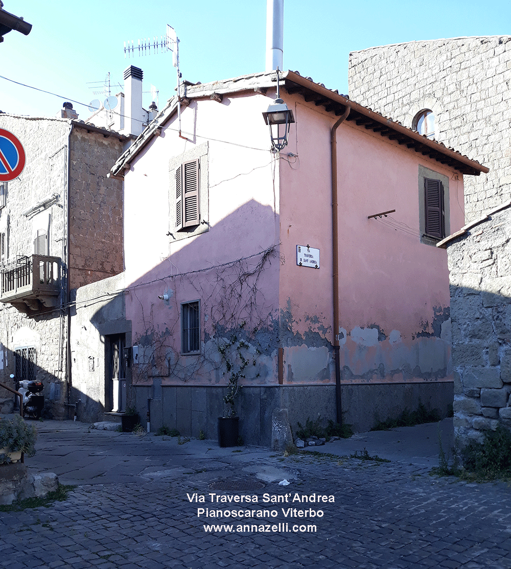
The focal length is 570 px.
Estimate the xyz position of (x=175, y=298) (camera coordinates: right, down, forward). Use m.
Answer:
(-1.58, 0.28, 11.16)

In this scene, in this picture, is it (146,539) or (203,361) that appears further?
(203,361)

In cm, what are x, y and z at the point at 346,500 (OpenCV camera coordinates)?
(87, 206, 544)

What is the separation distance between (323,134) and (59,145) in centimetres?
960

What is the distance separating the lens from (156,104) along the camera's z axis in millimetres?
18750

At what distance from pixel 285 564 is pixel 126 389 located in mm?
9411

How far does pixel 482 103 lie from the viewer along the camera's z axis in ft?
50.3

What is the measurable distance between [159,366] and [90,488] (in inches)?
204

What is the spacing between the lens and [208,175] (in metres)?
10.7

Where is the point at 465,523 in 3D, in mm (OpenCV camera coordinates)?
(1693, 1932, 4590)

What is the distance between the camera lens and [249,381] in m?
9.27

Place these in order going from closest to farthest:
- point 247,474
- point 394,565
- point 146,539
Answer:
point 394,565 < point 146,539 < point 247,474

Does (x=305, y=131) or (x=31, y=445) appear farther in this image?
(x=305, y=131)

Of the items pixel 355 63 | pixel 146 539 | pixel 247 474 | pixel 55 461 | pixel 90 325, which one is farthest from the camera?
pixel 355 63

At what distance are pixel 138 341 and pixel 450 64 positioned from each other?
1157 cm

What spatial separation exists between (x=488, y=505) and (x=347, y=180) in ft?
21.9

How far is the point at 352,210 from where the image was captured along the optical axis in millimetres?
10500

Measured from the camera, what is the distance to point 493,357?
19.9ft

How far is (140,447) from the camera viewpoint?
31.0ft

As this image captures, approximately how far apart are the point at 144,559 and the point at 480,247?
4699 mm

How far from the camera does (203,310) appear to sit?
10.4 m

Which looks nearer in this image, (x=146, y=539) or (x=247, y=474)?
(x=146, y=539)

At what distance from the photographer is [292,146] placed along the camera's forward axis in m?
9.47
